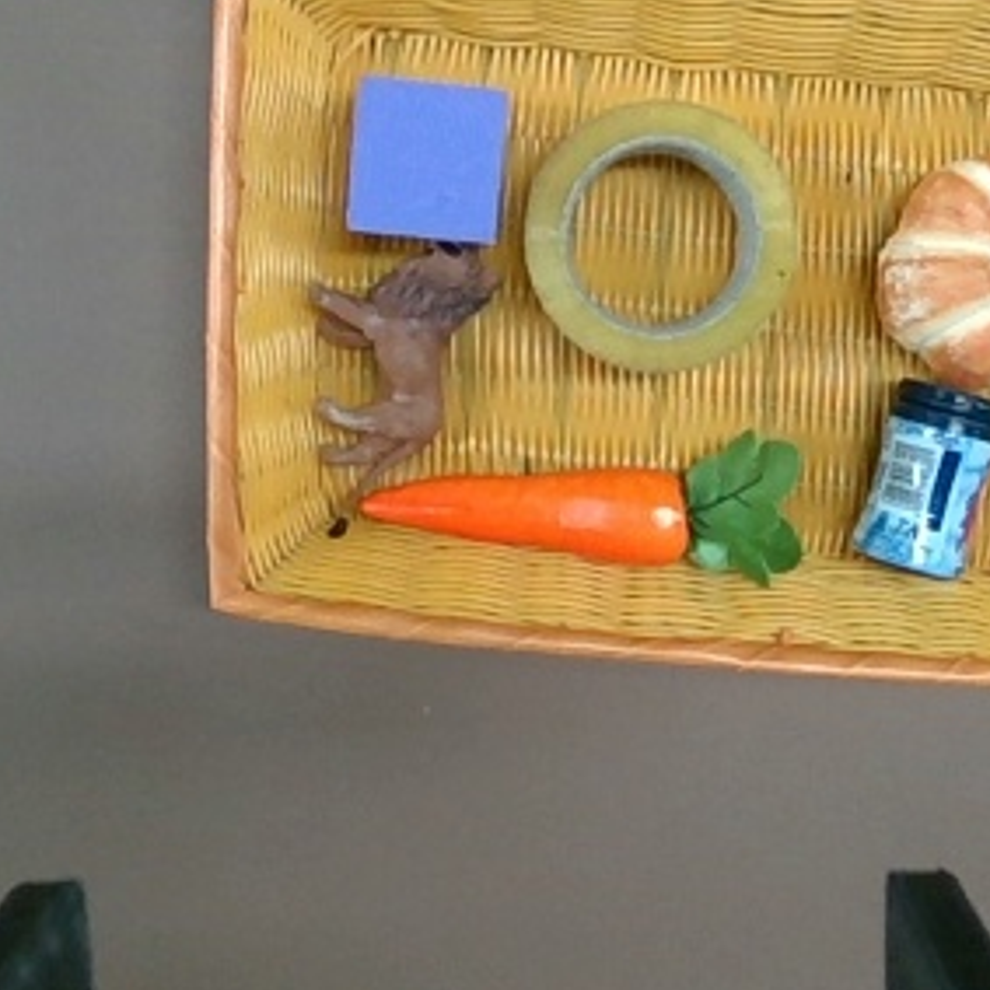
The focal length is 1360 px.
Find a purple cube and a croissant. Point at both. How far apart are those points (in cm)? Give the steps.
Purple cube: pixel (428, 162), depth ≈ 53.2 cm
Croissant: pixel (967, 278), depth ≈ 55.5 cm
Difference in the image plane ≈ 22.2 cm
Depth difference = 55.5 - 53.2 = 2.3 cm
Total distance = √(difference in the image plane² + depth difference²) = √(22.2² + 2.3²) = 22.3 cm
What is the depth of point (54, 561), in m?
0.605
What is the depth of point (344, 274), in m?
0.592
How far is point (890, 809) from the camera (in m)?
0.613
